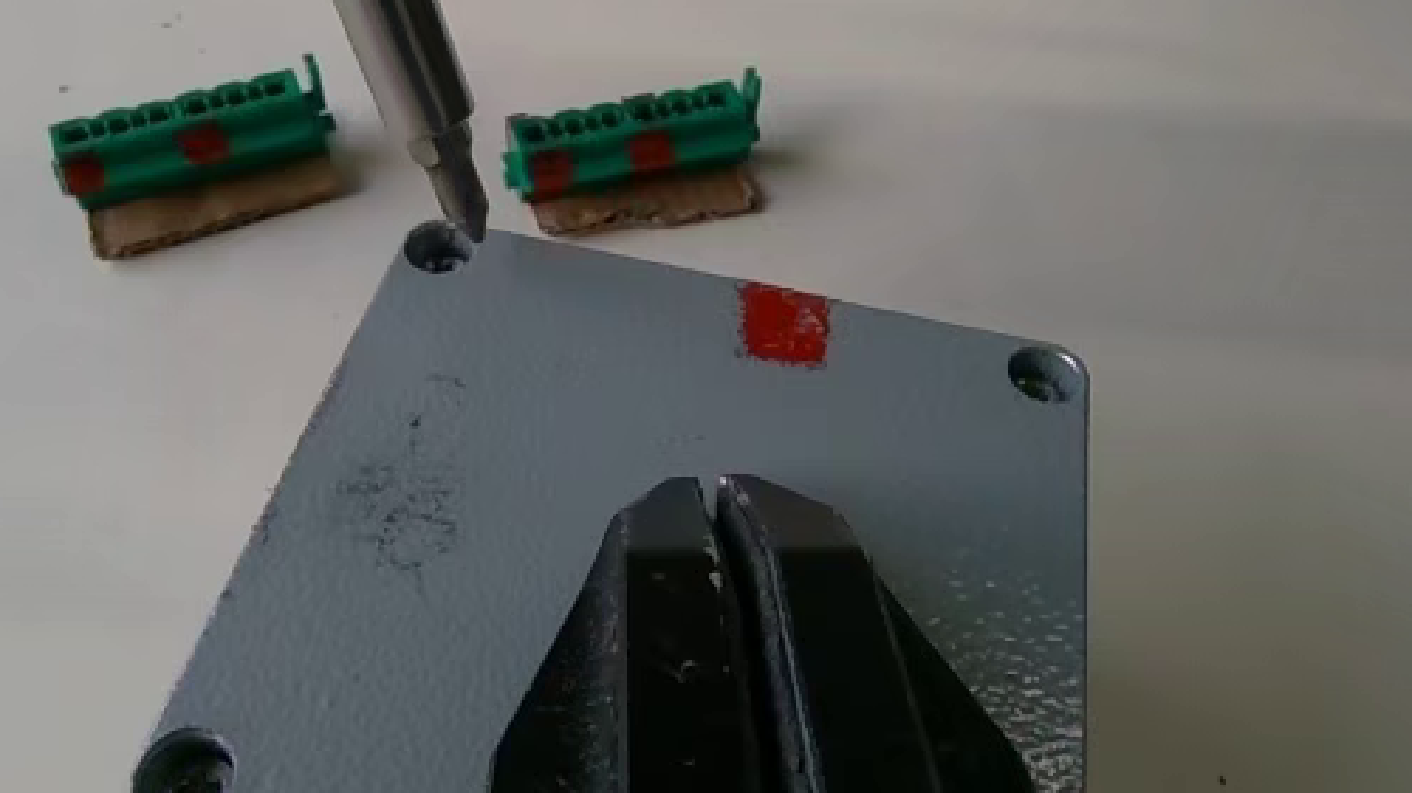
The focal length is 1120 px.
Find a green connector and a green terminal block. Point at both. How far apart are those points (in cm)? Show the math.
Green connector: pixel (266, 122), depth ≈ 19.9 cm
Green terminal block: pixel (704, 125), depth ≈ 20.4 cm
Difference across the image ≈ 7.9 cm
Depth difference = 20.4 - 19.9 = 0.5 cm
Straight-line distance = √(difference across the image² + depth difference²) = √(7.9² + 0.5²) = 7.9 cm
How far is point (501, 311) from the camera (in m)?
0.122
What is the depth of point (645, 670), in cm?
6.9
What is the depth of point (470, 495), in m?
0.108
